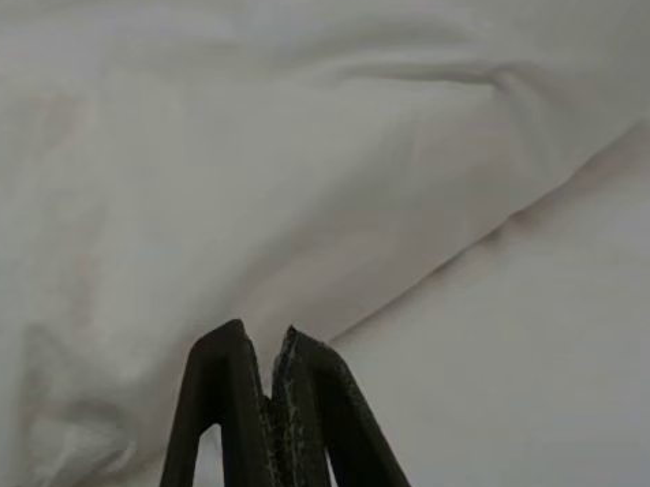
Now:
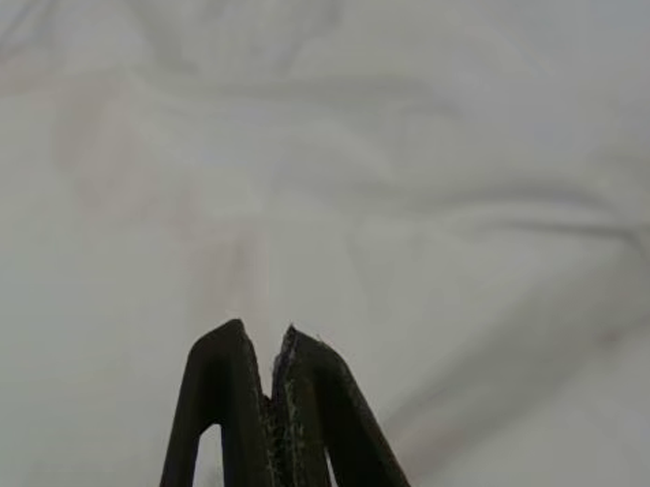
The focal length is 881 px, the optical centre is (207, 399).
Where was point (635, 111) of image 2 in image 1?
out of view
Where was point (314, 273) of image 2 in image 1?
[149, 129]
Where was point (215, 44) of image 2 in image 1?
out of view
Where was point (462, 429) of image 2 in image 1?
[342, 300]
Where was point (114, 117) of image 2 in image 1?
out of view
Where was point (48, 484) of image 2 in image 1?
out of view
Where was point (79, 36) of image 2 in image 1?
out of view
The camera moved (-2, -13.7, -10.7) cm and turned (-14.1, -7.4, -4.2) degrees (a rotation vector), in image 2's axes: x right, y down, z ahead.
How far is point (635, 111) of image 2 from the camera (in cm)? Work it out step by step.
Same point in image 1: out of view, so can't triangulate
Estimated depth ≈ 41.2 cm
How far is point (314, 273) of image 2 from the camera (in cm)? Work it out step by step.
Same point in image 1: (149, 129)
Lens distortion: small
Without the rotation = (149, 129) rotated by (14.1, 7.4, 4.2) degrees = (294, -134)
Disparity in y = -134 - 273 = -407 px
Pixels from centre = -134 - 399 = -533 px
Depth = (focal length × move down - pixels from centre × move ahead) / disparity = (881 × (-13.7) - (-533) × (-10.7)) / (-407) = (-12069.7 - 5703.1) / (-407) = -17772.8 / (-407) = 43.7 cm
